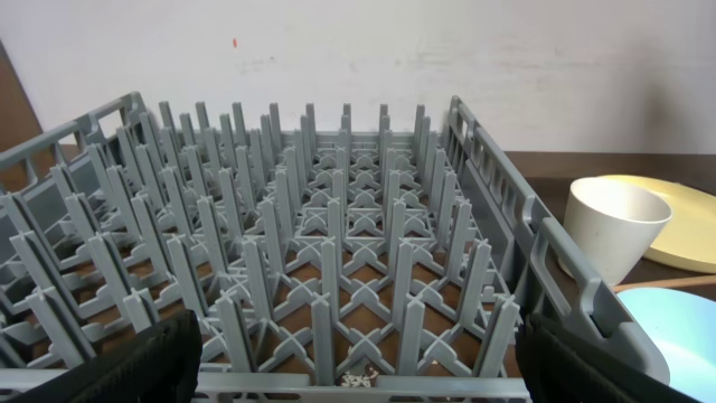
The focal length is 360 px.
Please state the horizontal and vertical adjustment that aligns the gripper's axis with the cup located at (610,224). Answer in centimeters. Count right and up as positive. 20.3, -7.3
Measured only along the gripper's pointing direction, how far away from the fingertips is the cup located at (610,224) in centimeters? 18.5
